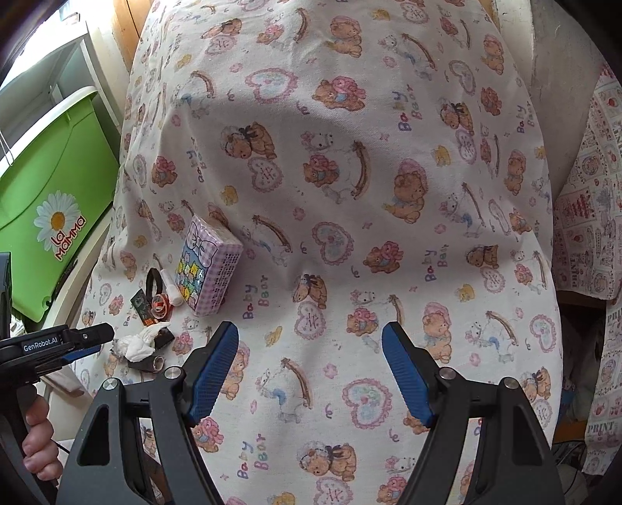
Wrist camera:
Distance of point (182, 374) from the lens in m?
approximately 0.067 metres
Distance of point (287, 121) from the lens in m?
approximately 0.124 metres
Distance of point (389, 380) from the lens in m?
approximately 0.143 metres
